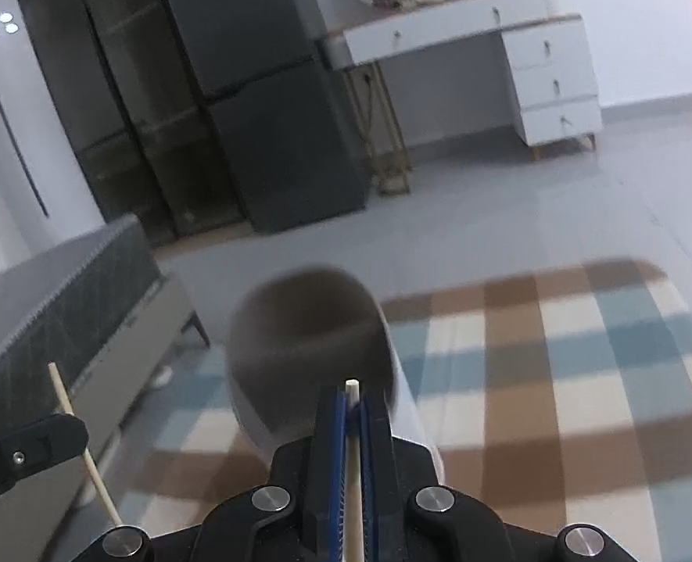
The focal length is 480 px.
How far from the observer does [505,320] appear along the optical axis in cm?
49.1

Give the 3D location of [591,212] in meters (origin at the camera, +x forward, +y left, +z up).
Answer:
(1.354, -0.765, 0.214)

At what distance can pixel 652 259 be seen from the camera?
1048 mm

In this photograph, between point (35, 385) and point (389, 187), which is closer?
point (35, 385)

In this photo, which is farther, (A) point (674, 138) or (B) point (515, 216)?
(A) point (674, 138)

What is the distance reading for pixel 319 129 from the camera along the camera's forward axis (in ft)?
5.881

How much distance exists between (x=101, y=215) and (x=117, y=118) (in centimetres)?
54.6

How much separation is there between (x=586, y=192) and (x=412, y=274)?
2.279 ft

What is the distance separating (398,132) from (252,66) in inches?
31.07

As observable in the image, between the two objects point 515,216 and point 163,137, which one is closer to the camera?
point 515,216

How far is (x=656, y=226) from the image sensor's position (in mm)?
1167

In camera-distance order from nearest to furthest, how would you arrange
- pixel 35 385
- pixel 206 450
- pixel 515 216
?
pixel 206 450 → pixel 35 385 → pixel 515 216

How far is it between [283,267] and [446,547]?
166.7 cm

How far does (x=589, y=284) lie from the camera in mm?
490

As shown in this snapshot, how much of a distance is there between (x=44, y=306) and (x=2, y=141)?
1972 millimetres

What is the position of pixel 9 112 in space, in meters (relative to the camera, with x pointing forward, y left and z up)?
(2.006, 1.808, 0.899)

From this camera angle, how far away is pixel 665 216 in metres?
1.191

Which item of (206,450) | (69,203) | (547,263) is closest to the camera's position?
(206,450)

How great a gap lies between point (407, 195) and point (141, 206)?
1.273 meters

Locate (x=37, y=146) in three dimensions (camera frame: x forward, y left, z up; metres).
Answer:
(2.094, 1.628, 0.704)

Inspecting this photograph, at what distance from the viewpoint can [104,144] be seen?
2.036m

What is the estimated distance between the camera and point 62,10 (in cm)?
170.5

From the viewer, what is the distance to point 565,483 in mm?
302
